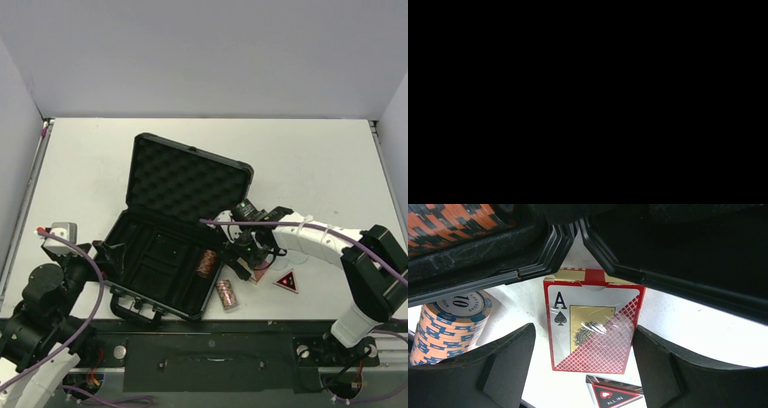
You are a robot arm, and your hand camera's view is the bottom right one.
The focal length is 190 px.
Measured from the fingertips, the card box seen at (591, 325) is 0.7 in away.
